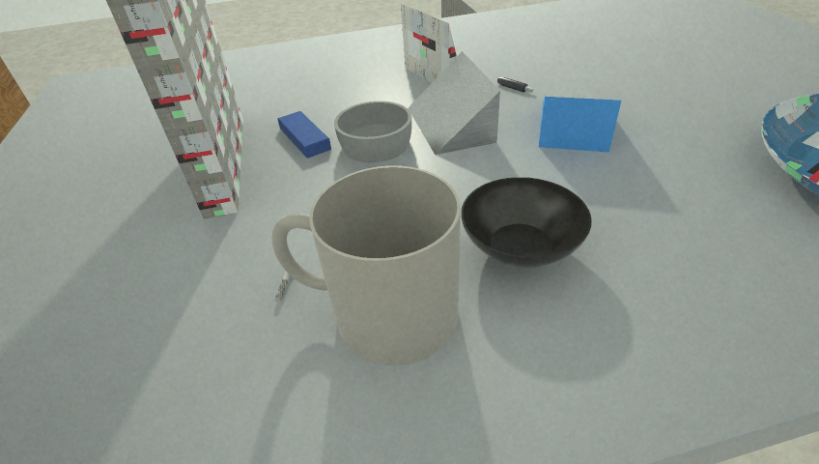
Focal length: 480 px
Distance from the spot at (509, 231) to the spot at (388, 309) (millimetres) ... 163
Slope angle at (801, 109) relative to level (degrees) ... 44
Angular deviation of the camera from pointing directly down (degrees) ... 49
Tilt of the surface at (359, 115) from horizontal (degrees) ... 84
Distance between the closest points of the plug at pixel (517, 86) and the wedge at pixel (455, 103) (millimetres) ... 58
